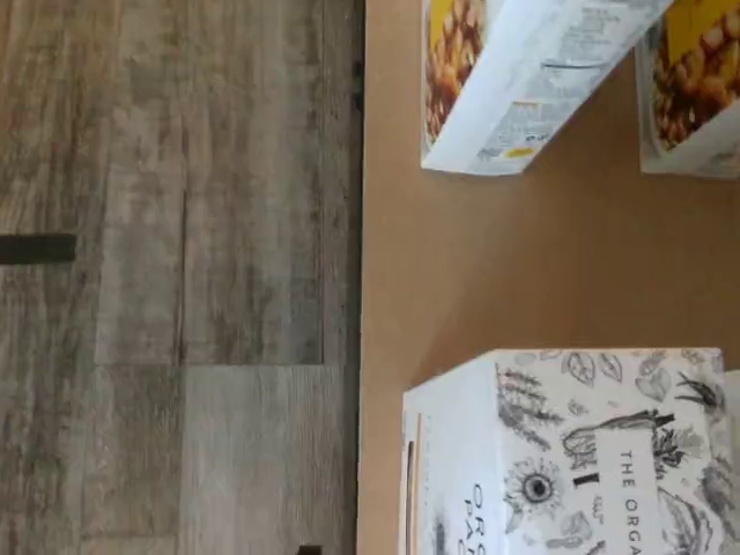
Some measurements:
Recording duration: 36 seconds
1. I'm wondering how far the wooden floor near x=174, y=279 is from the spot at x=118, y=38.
16.7 centimeters.
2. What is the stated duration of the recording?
The stated duration of the recording is 36 seconds.
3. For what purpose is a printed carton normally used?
A printed carton is normally used to hold and protect a product while displaying information about it.
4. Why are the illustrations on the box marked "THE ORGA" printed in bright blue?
They are black and grey, not blue.
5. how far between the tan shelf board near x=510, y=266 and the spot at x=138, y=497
24.9 centimeters.
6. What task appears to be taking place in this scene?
Possibly handling or arranging packaged goods
